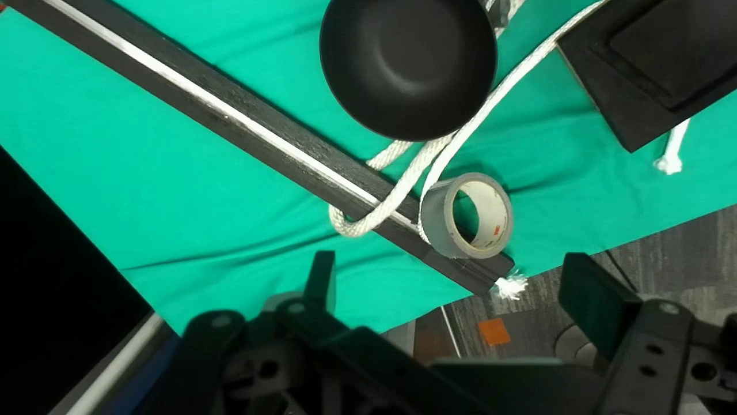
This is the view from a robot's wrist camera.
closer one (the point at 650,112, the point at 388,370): the point at 388,370
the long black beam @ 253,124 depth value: 503 millimeters
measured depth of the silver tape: 468 millimeters
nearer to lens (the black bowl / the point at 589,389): the point at 589,389
